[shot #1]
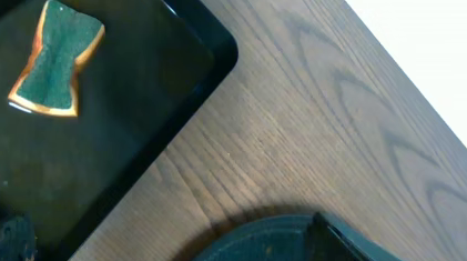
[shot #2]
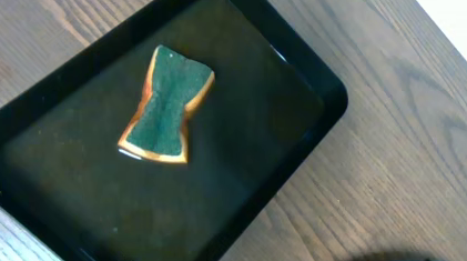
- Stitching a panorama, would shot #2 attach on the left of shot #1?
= yes
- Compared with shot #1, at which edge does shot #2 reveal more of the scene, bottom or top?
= top
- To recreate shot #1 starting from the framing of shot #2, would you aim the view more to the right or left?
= right
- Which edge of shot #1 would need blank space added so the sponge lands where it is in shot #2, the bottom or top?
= top
